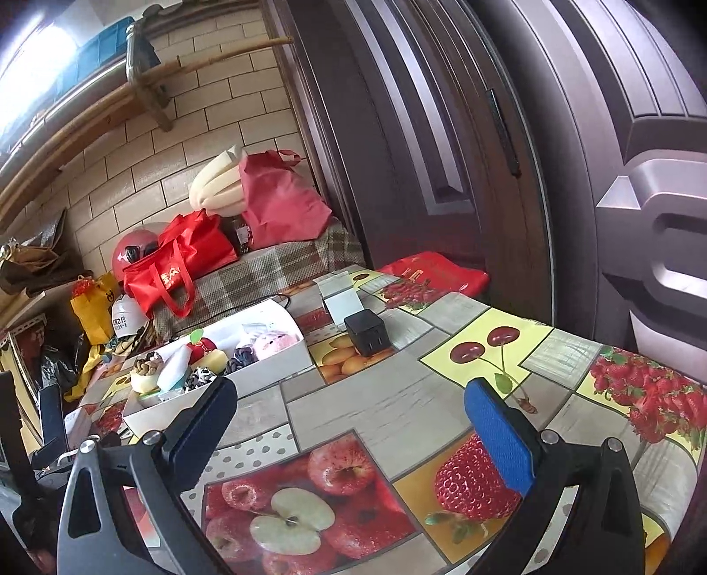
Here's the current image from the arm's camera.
- Camera distance of the point at <233, 208> (meters)? Use a full sentence.
- The estimated depth of the point at <233, 208> from the camera is 0.850 m.
- Pick the farther one: the point at <123, 385> or the point at <432, 524>. Use a full sentence.
- In this photo, of the point at <123, 385> and the point at <432, 524>, the more distant one is the point at <123, 385>.
- Of the point at <210, 136> and the point at <165, 380>, which has the smaller depth? Use a full sentence.
- Between the point at <165, 380> and the point at <210, 136>, the nearer to the camera turns out to be the point at <165, 380>.
